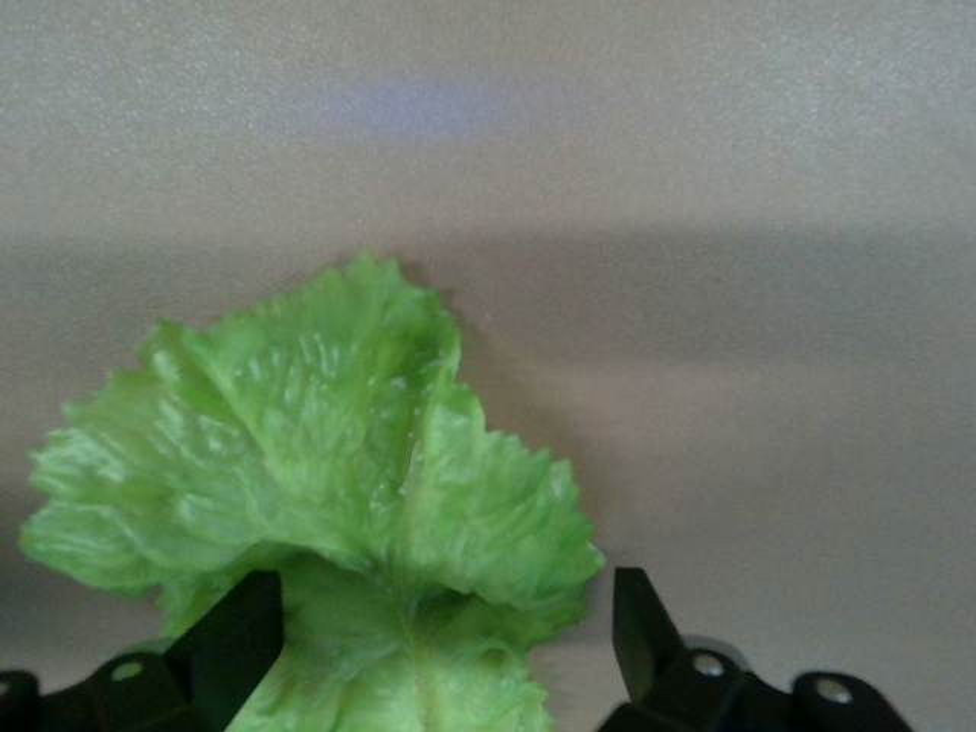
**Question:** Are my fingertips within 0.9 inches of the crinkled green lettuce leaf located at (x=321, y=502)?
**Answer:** no

